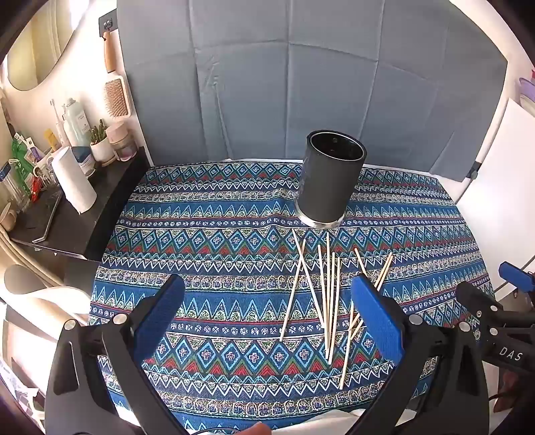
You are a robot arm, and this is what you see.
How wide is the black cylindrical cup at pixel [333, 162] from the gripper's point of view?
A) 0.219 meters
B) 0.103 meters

B)

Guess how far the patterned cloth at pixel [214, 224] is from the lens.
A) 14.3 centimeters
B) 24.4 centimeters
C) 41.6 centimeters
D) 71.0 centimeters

C)

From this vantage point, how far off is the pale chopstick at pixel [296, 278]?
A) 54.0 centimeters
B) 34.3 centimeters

B)

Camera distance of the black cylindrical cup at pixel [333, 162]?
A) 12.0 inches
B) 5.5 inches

A)

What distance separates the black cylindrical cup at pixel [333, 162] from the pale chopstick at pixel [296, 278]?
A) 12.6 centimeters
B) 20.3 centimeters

B)

